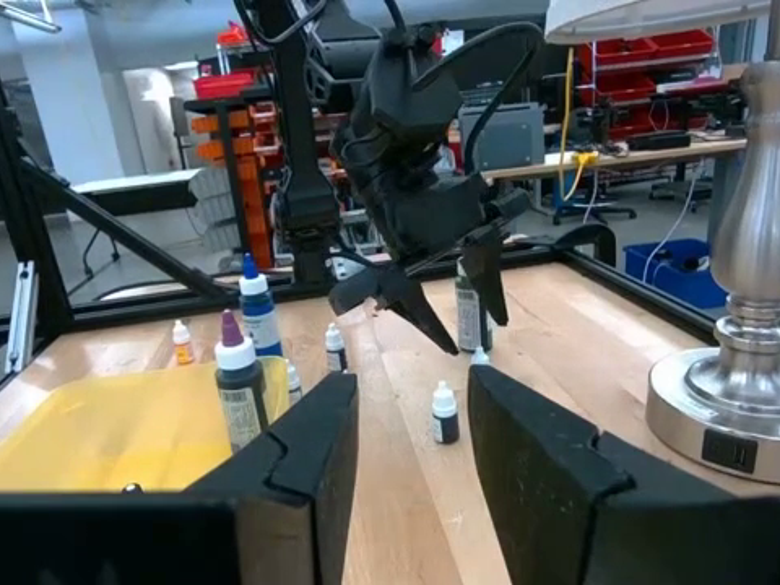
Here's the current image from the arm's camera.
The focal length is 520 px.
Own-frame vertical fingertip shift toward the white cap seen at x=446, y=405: Down
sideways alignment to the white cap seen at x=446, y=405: 49 millimeters to the right
